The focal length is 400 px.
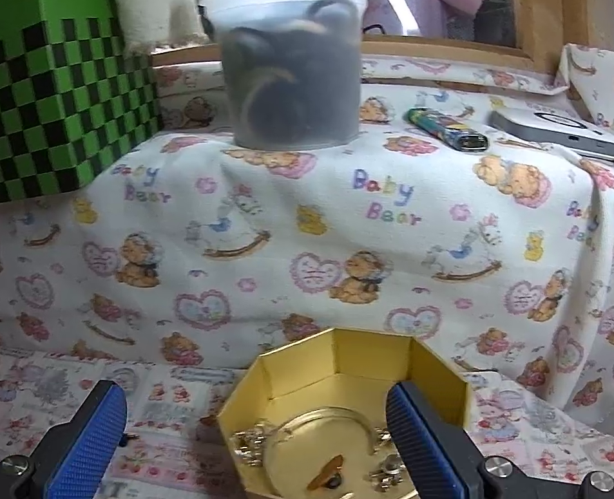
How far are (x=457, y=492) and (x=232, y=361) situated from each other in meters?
0.214

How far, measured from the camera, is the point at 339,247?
21.5cm

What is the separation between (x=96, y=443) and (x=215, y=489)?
4.86 inches

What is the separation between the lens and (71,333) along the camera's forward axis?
0.257 metres

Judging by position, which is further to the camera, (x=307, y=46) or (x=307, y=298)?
(x=307, y=298)

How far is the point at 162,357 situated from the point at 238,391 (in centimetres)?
9.5

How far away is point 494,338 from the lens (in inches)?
9.48

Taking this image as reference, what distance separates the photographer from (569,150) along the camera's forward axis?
20.0 cm

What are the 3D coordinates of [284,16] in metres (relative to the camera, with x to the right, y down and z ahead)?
(-0.008, -0.116, 0.171)

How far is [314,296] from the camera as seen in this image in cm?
23.2

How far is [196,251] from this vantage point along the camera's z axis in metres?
0.220

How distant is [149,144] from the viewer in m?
0.240

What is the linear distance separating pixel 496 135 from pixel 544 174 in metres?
0.041

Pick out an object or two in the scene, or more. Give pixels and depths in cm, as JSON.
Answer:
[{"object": "gold octagonal box", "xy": [344, 424], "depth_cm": 21.2}, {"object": "green checkered box", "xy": [12, 102], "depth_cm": 15.1}, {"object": "plastic tub", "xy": [290, 58], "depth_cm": 18.5}]

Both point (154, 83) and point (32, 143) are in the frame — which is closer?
point (32, 143)

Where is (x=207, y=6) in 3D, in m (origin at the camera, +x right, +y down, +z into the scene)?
(-0.049, -0.134, 0.181)

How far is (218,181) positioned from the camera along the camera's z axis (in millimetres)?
200

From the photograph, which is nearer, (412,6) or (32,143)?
(32,143)
